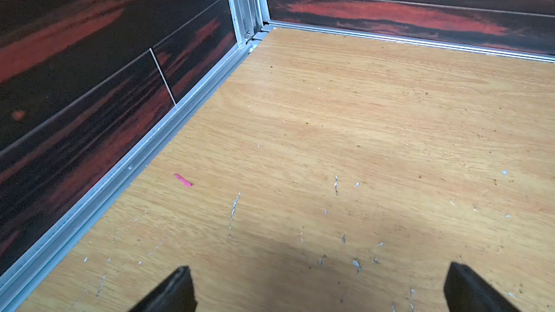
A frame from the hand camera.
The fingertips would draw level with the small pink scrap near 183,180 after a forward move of 13.0 centimetres.
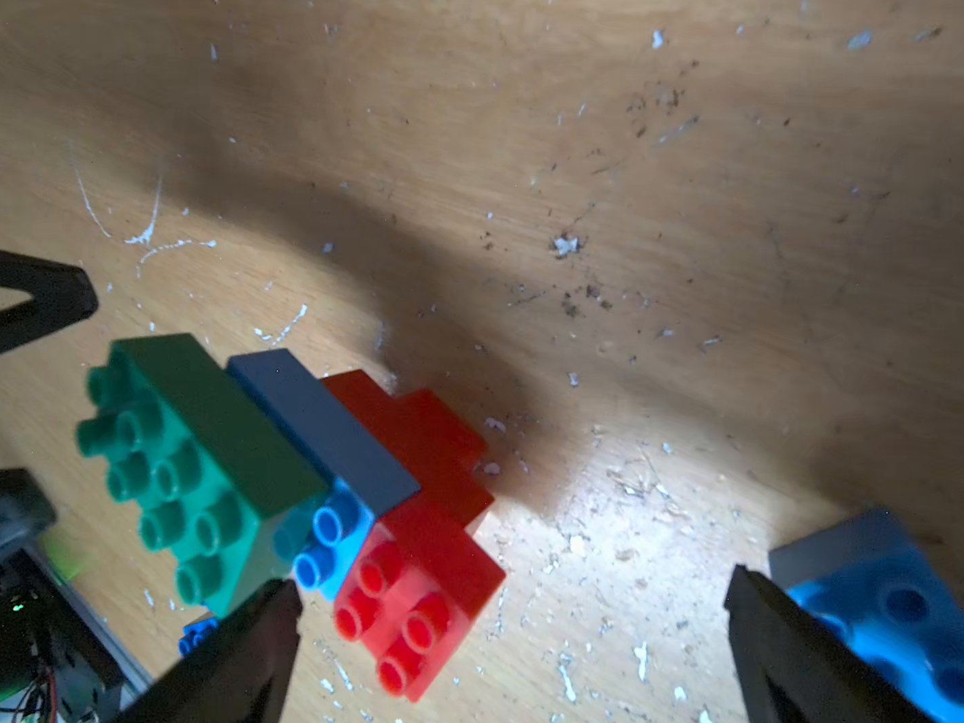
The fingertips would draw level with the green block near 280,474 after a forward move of 1.7 centimetres.
